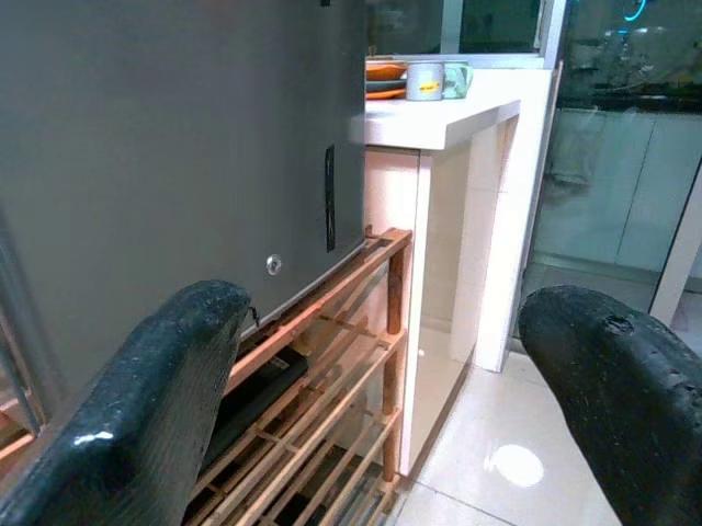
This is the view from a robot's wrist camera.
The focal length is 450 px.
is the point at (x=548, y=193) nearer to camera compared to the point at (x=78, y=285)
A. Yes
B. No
B
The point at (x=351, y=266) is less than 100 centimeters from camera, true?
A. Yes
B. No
A
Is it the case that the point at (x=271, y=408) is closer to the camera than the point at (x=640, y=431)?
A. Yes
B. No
B
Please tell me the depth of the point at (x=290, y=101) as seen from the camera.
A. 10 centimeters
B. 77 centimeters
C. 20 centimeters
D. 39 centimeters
D
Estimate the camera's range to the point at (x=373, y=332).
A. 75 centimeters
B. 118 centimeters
A
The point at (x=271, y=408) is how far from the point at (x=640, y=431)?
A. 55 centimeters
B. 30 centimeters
A
